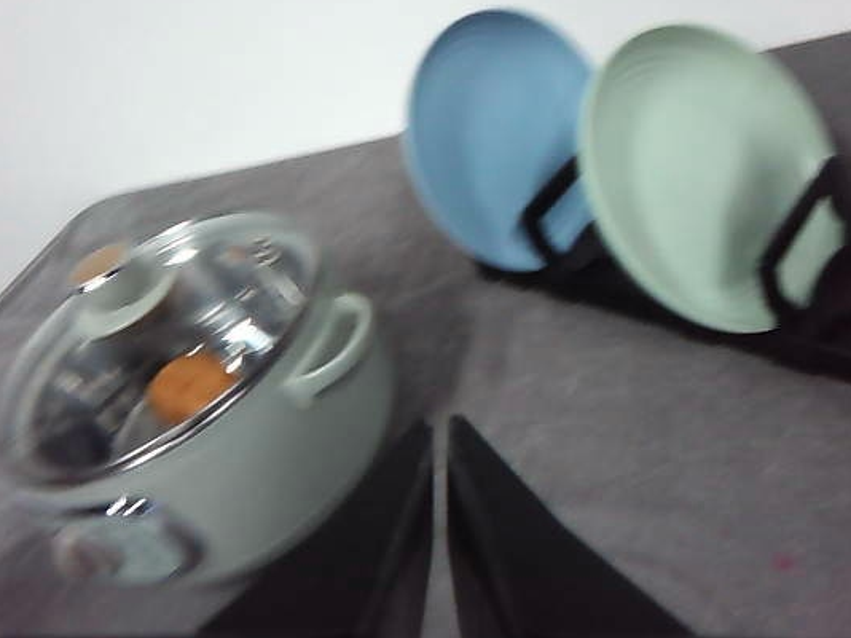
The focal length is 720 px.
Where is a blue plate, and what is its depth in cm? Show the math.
Pixel: (499, 80)
Edges: (458, 244), (524, 14)
Size in the image = sqrt((524 - 458)^2 + (244 - 14)^2) = 239 px
Actual size ≈ 18.6 cm
Depth = focal length * actual size / size in the image = 720 * 18.6 / 239 = 56.0 cm
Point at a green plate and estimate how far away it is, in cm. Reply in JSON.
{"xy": [705, 142], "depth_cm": 47.9}
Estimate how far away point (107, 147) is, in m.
1.031
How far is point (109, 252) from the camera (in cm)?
44.8
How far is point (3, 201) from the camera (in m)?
1.166
